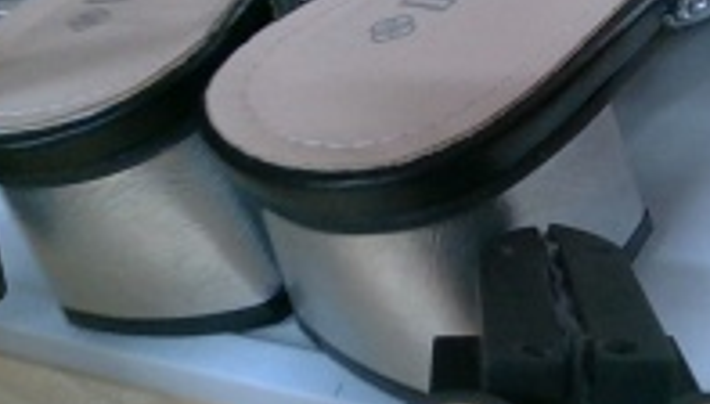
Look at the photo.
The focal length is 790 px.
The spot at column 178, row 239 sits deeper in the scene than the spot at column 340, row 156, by 4.1 centimetres.
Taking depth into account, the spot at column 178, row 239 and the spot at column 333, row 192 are 5.0 centimetres apart.
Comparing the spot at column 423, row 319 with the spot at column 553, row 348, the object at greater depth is the spot at column 423, row 319.
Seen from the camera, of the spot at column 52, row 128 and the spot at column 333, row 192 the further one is the spot at column 52, row 128.
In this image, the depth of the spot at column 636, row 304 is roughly 7.8 centimetres.
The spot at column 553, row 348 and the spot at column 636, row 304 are 1.2 centimetres apart.
